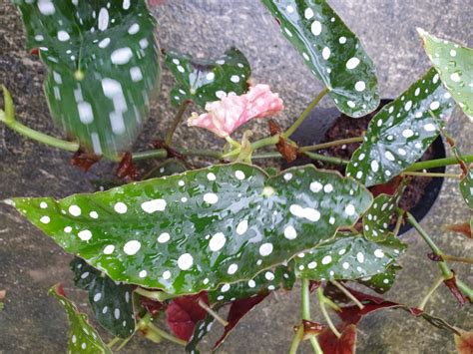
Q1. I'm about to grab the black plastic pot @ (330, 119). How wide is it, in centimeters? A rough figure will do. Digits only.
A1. 12

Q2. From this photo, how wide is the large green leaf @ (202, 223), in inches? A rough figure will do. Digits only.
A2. 3

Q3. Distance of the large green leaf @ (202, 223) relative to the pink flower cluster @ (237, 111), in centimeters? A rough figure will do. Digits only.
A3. 8

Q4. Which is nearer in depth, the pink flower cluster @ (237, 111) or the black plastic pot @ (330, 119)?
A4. pink flower cluster

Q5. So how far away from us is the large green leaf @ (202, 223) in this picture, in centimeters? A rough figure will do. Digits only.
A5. 49

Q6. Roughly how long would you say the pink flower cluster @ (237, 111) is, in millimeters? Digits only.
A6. 57

